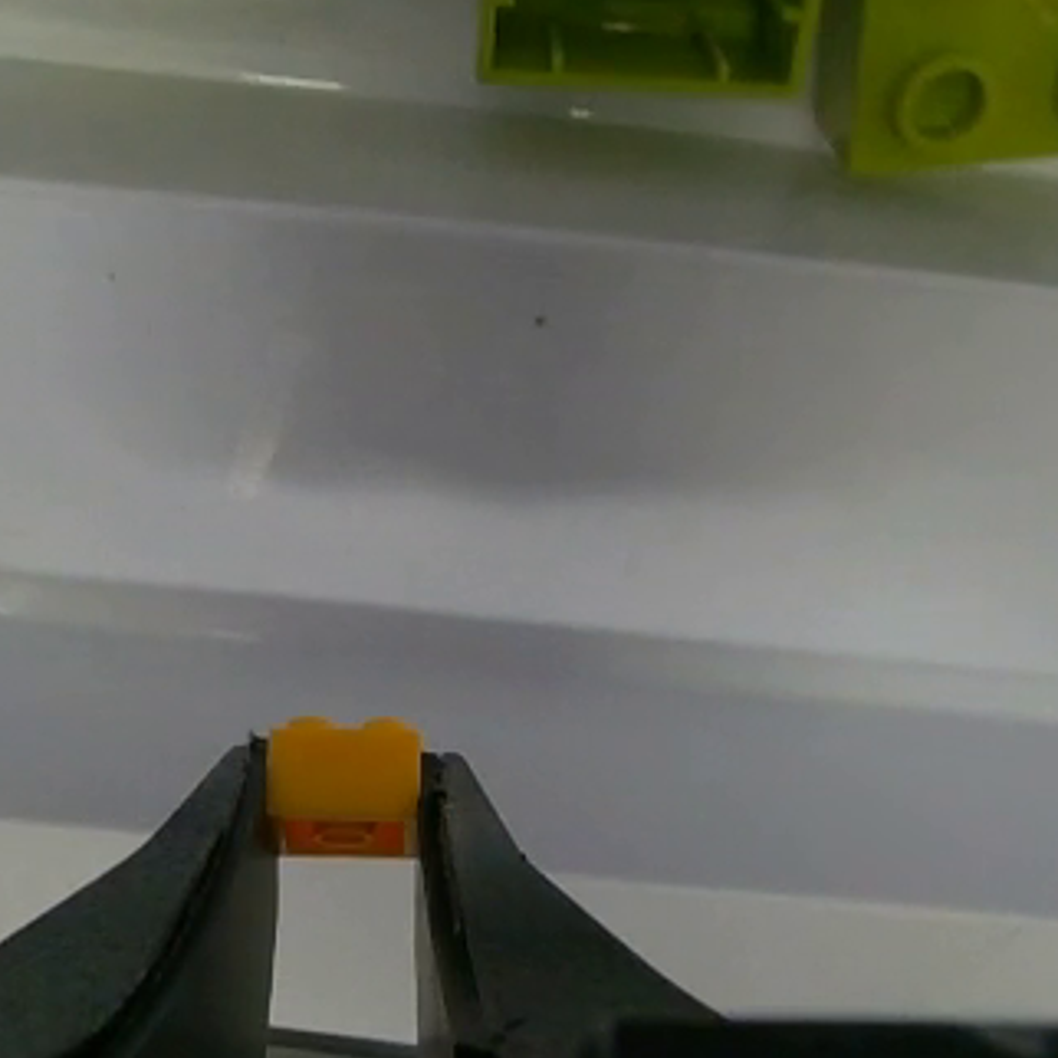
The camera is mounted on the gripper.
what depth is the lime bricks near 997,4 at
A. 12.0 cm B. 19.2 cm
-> A
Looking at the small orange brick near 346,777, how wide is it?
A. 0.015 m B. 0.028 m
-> A
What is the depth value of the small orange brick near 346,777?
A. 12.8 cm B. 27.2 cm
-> A
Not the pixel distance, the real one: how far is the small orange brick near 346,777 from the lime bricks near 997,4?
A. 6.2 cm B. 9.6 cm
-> B
